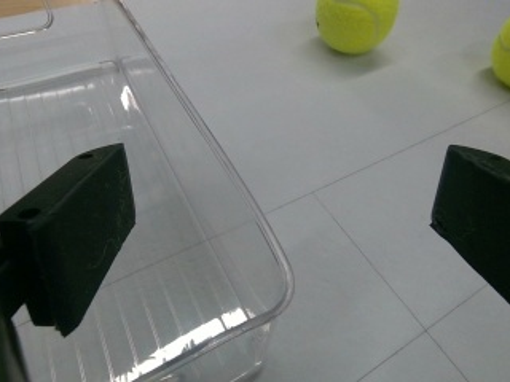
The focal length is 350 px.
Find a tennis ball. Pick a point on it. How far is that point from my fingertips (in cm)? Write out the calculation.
Where the fingertips would meet: pixel (276, 176), depth ≈ 10.8 cm
Tennis ball: pixel (354, 21), depth ≈ 26.3 cm
Forward = object depth - fingertip depth = 26.3 - 10.8 = 15.5 cm
Right of the fingertips ≈ 6.7 cm
Down from the fingertips ≈ -12.5 cm
Total distance = sqrt(forward^2 + right^2 + down^2) = sqrt(15.5^2 + 6.7^2 + (-12.5)^2) = 21.0 cm
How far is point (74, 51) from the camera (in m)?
0.285
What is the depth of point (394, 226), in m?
0.195
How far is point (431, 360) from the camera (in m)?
0.153
